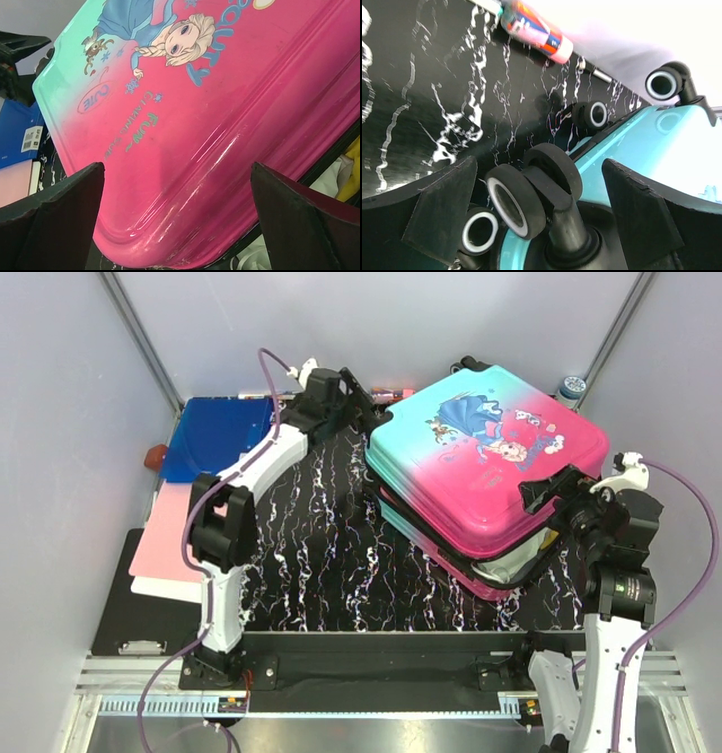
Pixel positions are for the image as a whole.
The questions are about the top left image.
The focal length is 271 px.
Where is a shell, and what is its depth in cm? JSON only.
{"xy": [231, 102], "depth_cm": 19.3}
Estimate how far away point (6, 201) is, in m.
0.749
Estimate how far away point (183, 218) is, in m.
0.191
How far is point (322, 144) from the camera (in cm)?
21.8
